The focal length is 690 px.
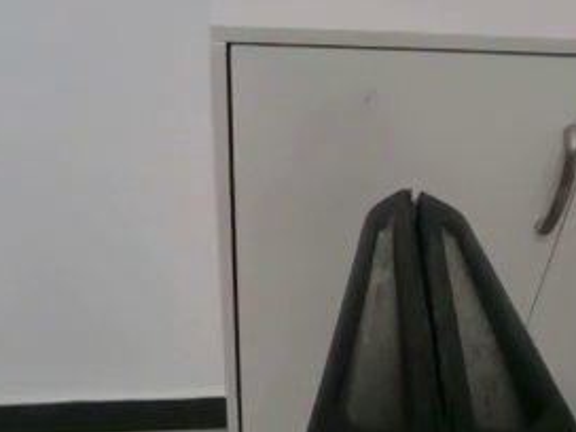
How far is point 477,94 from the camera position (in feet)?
1.269

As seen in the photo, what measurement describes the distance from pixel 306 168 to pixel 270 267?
7.8cm

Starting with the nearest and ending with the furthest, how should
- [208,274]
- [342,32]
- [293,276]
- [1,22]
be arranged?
[342,32] → [293,276] → [1,22] → [208,274]

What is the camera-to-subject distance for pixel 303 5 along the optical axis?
38.3 centimetres

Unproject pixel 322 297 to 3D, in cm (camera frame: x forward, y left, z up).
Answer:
(47.3, -2.5, -5.6)

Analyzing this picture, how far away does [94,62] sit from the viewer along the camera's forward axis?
0.643 m

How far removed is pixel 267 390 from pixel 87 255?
330 millimetres

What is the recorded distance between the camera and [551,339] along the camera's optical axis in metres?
0.527

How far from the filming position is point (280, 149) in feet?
1.302

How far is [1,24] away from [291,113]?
0.359 metres

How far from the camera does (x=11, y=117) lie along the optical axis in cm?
67.5

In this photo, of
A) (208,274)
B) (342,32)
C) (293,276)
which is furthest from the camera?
(208,274)

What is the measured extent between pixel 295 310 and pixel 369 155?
0.425 ft

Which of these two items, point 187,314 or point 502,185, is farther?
point 187,314

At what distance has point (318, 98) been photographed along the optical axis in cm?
38.0

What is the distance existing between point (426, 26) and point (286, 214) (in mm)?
137

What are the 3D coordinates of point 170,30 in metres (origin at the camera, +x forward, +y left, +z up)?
(0.627, 0.101, 0.162)

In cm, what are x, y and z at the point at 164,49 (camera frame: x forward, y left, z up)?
(63.7, 10.8, 14.8)

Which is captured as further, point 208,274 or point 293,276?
point 208,274

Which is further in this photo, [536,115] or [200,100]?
[200,100]

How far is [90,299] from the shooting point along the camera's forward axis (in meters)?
0.815

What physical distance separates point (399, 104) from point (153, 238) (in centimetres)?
43.8

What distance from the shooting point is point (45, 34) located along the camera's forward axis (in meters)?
0.629
